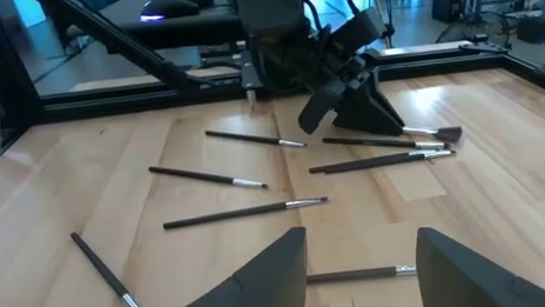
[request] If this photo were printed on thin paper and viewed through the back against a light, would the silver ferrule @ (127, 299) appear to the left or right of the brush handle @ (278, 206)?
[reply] right
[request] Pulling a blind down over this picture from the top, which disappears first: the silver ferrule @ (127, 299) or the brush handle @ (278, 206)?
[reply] the brush handle
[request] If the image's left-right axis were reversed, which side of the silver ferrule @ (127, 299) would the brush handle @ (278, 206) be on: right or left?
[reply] left
